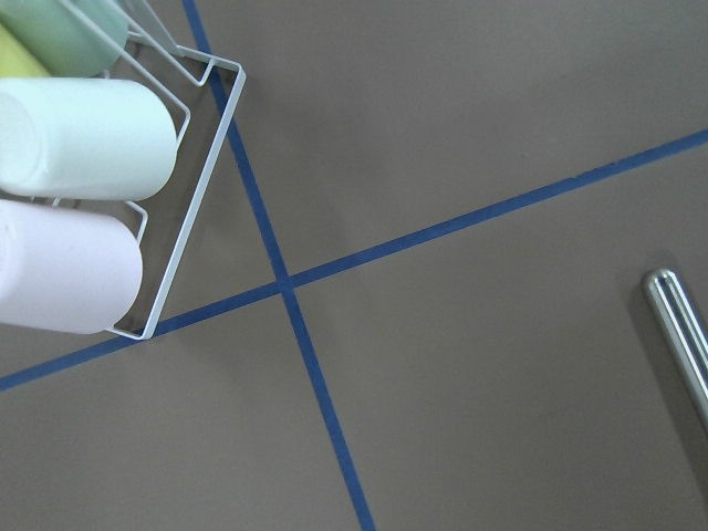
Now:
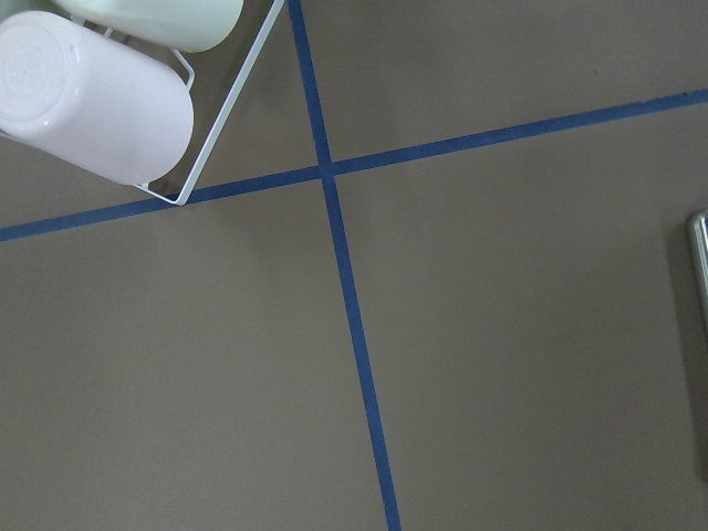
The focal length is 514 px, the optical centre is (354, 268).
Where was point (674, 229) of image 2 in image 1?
[631, 292]
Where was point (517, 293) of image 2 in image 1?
[489, 379]
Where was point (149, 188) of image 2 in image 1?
[115, 328]
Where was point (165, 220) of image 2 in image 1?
[134, 355]
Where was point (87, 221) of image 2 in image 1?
[59, 368]
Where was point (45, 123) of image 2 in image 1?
out of view
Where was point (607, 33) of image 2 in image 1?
[528, 120]
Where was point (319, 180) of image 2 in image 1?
[279, 295]
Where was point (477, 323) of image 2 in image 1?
[455, 415]
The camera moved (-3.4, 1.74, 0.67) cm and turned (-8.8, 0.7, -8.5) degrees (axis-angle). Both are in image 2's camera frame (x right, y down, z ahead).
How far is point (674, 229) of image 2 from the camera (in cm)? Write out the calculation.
In image 1: (631, 292)
Lens distortion: small
With the camera's turn undone = (631, 292) rotated by (8.8, -0.7, 8.5) degrees = (622, 253)
Disparity in x = 622 − 674 = -52 px
Pixels from centre = 622 − 354 = 268 px
Depth = (focal length × move right − pixels from centre × move ahead) ÷ disparity = (514 × (-3.4) − 268 × 0.67) ÷ (-52) = (-1747.6 − 179.56) ÷ (-52) = -1927.16 ÷ (-52) = 37.1 cm
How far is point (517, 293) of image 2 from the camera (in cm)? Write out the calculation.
In image 1: (489, 379)
Lens distortion: small
With the camera's turn undone = (489, 379) rotated by (8.8, -0.7, 8.5) degrees = (468, 316)
Disparity in x = 468 − 517 = -49 px
Pixels from centre = 468 − 354 = 114 px
Depth = (focal length × move right − pixels from centre × move ahead) ÷ disparity = (514 × (-3.4) − 114 × 0.67) ÷ (-49) = (-1747.6 − 76.38) ÷ (-49) = -1823.98 ÷ (-49) = 37.2 cm
